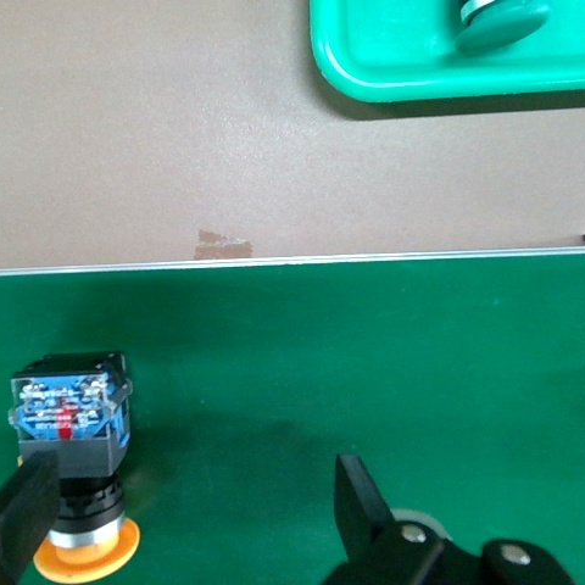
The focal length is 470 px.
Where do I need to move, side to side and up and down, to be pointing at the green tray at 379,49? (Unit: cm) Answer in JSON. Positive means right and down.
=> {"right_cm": 8.4, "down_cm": -17.2}
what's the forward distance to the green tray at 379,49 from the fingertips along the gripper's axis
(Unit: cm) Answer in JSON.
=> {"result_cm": 8.7}
